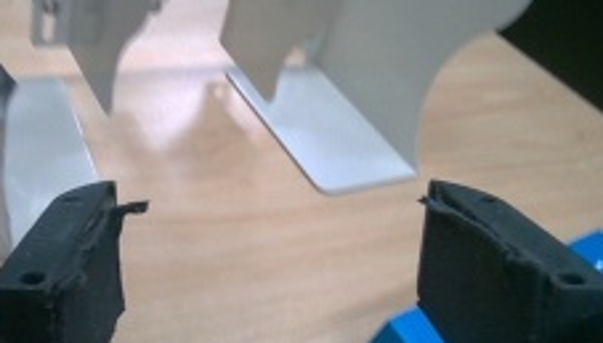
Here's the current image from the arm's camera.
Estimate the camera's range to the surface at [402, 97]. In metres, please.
0.414
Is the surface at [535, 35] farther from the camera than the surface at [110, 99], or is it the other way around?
surface at [535, 35]
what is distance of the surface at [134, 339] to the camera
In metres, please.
0.243
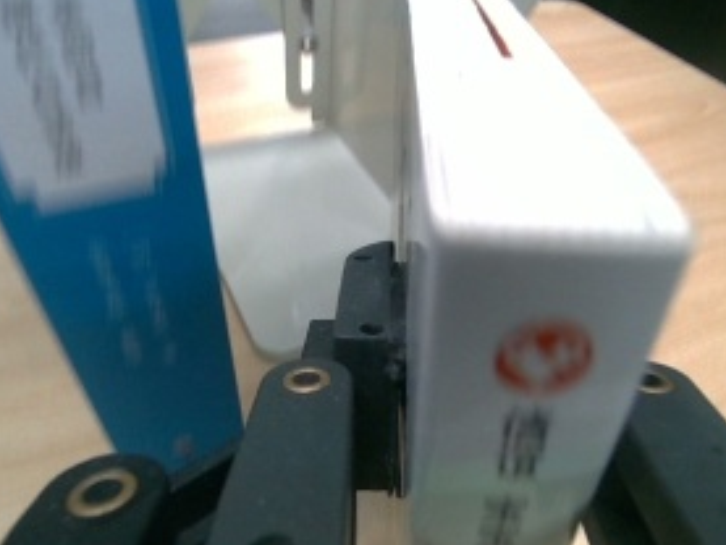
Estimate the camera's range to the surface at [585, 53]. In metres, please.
0.399
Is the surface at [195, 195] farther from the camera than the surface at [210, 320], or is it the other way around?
surface at [210, 320]
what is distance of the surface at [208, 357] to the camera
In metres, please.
0.112
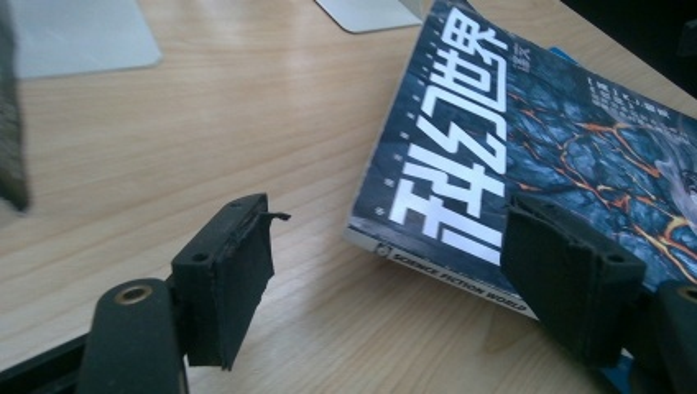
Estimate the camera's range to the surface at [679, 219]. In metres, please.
0.161
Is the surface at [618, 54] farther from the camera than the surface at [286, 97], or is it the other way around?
surface at [618, 54]
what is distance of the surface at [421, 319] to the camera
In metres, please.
0.157
